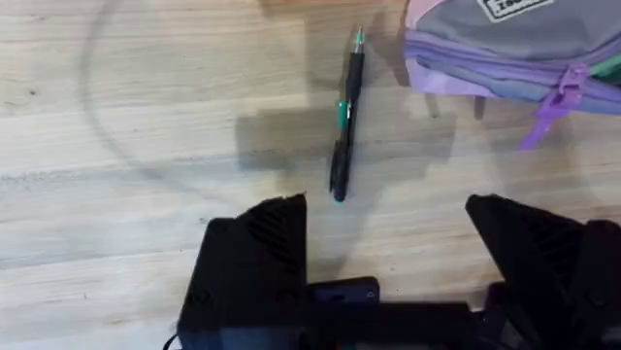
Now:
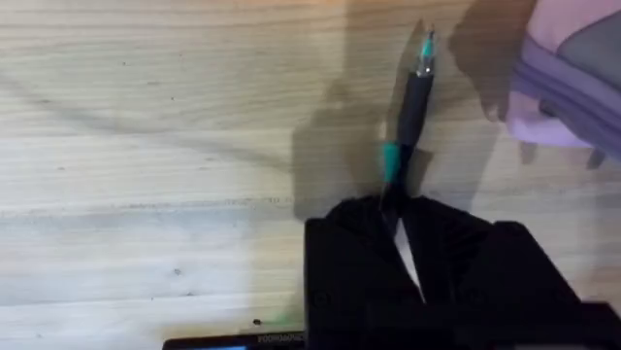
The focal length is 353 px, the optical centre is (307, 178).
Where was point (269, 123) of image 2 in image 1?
[268, 93]
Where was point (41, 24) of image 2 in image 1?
[142, 35]
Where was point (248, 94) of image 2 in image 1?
[256, 73]
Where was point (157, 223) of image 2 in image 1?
[193, 174]
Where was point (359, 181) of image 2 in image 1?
[328, 134]
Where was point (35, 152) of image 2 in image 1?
[121, 118]
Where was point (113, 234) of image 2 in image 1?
[161, 186]
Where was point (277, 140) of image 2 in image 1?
[273, 104]
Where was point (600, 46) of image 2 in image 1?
[430, 20]
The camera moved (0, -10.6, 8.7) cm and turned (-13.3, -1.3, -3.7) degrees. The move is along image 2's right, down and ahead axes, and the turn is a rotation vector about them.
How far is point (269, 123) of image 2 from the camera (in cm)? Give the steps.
Match in image 1: (268, 93)
Lens distortion: small
Without the rotation = (268, 93) rotated by (13.3, 1.3, 3.7) degrees = (282, -3)
Shift in y = -3 − 123 = -126 px
Pixels from centre = -3 − 178 = -181 px
Depth = (focal length × move down − pixels from centre × move ahead) ÷ shift = (353 × (-10.6) − (-181) × 8.7) ÷ (-126) = (-3741.8 − (-1574.7)) ÷ (-126) = -2167.1 ÷ (-126) = 17.2 cm
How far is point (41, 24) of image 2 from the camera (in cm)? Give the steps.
Match in image 1: (142, 35)
Lens distortion: small
Without the rotation = (142, 35) rotated by (13.3, 1.3, 3.7) degrees = (143, -82)
Shift in y = -82 − 24 = -106 px
Pixels from centre = -82 − 178 = -260 px
Depth = (focal length × move down − pixels from centre × move ahead) ÷ shift = (353 × (-10.6) − (-260) × 8.7) ÷ (-106) = (-3741.8 − (-2262)) ÷ (-106) = -1479.8 ÷ (-106) = 14.0 cm
